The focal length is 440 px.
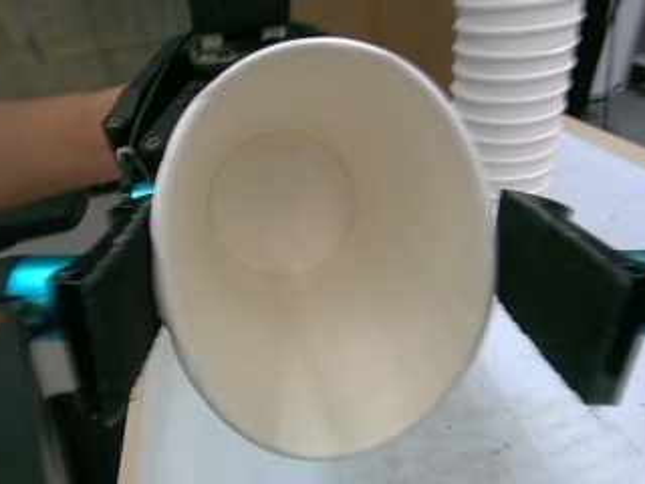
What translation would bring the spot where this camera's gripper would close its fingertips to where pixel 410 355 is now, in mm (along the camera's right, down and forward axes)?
(22, 25, 11)

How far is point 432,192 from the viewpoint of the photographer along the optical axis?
126 millimetres

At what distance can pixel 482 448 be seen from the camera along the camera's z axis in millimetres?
241

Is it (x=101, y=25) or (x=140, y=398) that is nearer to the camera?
(x=140, y=398)

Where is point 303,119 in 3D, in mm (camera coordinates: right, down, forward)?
(-7, -41, 146)

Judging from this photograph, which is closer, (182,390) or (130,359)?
(130,359)

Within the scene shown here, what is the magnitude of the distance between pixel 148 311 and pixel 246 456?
0.19 meters

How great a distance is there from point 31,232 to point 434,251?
422 mm

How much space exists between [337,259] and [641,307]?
0.359 ft

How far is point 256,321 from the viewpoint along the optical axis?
14.5 centimetres

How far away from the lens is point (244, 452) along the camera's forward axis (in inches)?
9.90

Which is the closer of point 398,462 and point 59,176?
point 398,462

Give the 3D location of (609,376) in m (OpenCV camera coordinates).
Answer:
(0.051, 0.024, 0.081)

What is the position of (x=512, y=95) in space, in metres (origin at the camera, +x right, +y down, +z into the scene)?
(0.127, -0.098, 0.300)

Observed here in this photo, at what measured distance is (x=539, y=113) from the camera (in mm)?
307

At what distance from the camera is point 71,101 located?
291 millimetres

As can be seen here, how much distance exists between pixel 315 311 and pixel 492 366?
17.5cm

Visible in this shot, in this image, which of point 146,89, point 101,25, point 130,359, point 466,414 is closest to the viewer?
point 130,359

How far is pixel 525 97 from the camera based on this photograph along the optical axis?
0.982ft

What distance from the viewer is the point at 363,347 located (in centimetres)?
13.7

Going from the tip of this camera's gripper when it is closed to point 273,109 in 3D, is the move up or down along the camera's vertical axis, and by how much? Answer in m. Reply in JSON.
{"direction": "up", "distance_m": 0.047}

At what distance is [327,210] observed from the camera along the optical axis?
173 millimetres

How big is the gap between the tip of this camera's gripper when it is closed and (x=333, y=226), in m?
0.06

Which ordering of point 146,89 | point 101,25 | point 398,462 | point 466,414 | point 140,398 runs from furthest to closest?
point 101,25
point 140,398
point 466,414
point 398,462
point 146,89

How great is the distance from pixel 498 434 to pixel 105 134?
0.25 meters

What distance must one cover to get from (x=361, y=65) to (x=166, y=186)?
0.05 m

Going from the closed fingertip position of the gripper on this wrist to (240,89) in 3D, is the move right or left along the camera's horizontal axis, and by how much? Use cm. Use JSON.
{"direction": "left", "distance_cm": 2.2}
